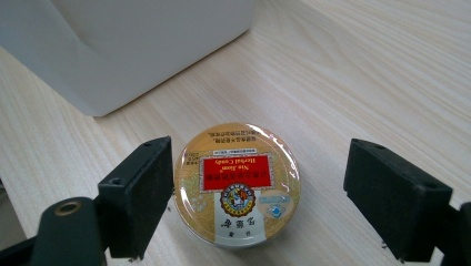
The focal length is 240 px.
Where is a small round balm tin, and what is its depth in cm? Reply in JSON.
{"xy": [238, 185], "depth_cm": 13.2}
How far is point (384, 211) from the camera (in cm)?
7.8
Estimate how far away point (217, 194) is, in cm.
13.0
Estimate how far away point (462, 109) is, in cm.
17.6
